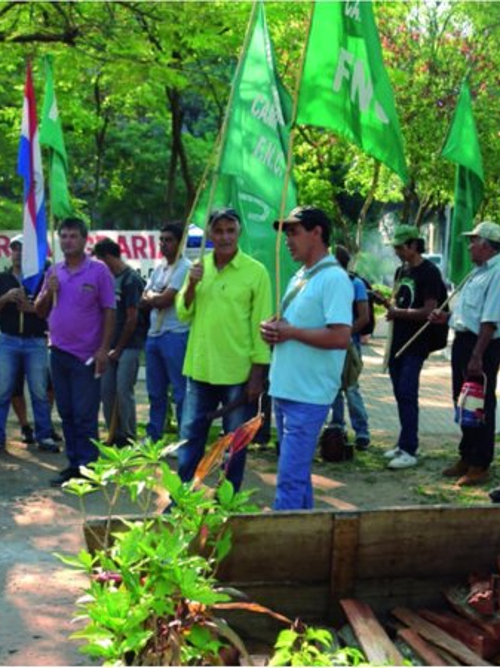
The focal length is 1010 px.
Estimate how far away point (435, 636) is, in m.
4.072
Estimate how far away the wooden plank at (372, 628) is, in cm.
394.5
